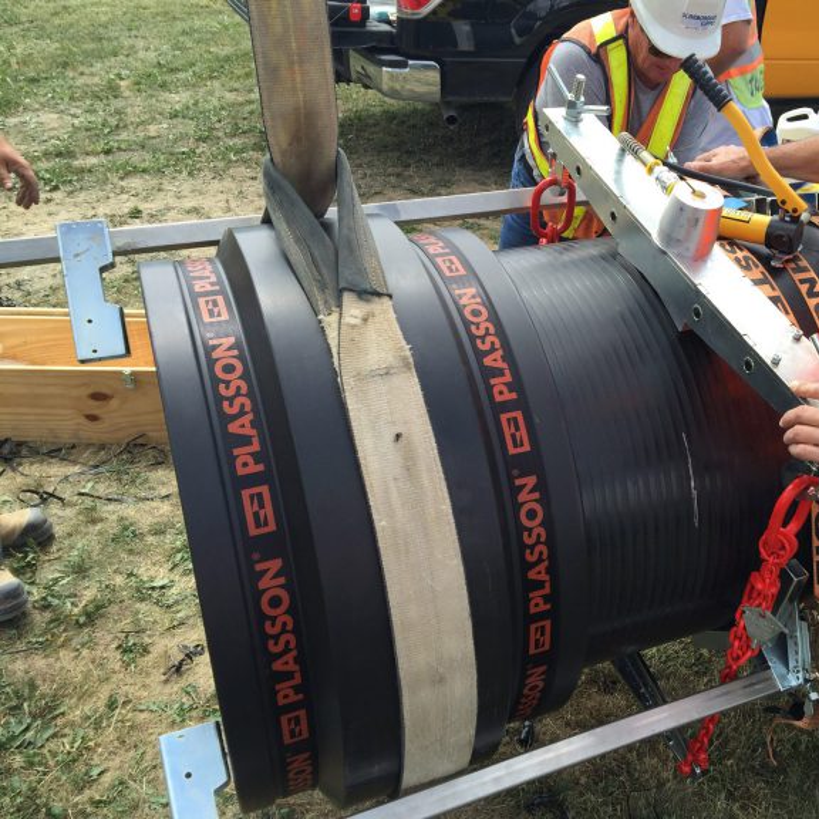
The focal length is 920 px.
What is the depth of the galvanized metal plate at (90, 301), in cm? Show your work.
Opposite edges: (81, 220), (104, 360)
Physical span ≈ 30.9 cm
Span in the image = sqrt((104 - 81)^2 + (360 - 220)^2) = 142 px
Depth = focal length * physical span / span in the image = 920 * 30.9 / 142 = 200.2 cm
